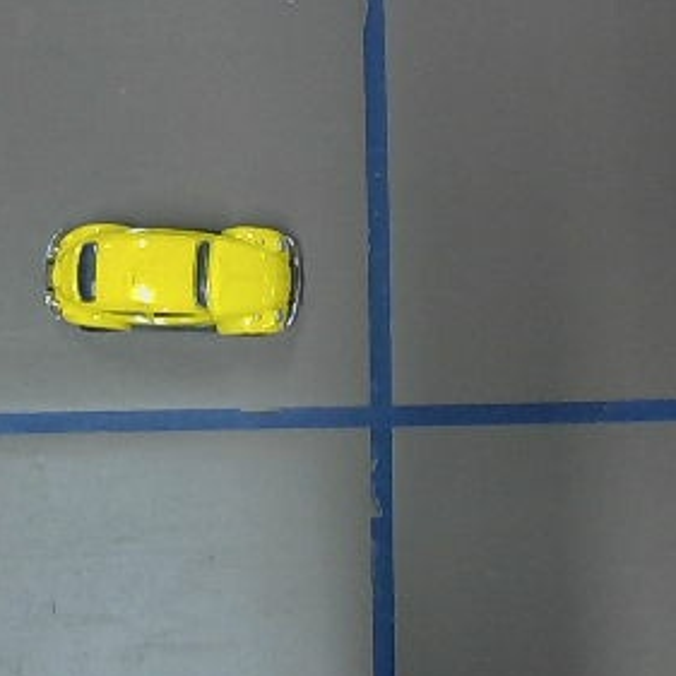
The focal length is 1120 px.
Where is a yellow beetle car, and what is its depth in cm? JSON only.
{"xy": [111, 275], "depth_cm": 47.6}
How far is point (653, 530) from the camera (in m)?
0.511
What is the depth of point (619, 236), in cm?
50.8
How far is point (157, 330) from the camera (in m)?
0.513
